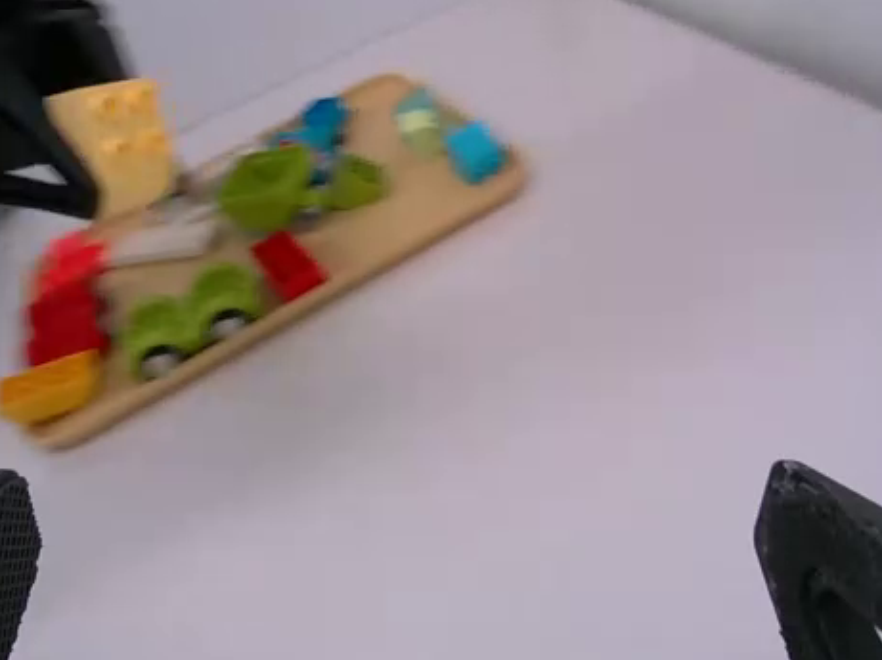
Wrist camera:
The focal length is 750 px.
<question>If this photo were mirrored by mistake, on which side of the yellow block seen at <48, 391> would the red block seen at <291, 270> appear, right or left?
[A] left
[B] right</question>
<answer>A</answer>
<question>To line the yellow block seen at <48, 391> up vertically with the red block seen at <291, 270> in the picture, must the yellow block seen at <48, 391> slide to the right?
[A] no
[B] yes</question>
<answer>B</answer>
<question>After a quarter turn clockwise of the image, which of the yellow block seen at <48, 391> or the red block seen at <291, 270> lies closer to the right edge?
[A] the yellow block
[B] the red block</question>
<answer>B</answer>
